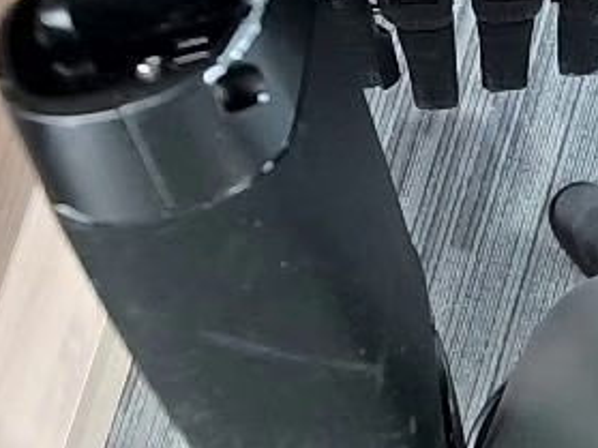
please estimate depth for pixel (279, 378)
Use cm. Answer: Looks like 8.4 cm.
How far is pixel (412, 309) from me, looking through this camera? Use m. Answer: Pixel (412, 309) sits about 0.088 m away.
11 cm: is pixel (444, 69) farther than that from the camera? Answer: yes
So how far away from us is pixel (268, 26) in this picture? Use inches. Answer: Close to 2.3 in.
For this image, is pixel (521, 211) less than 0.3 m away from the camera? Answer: no
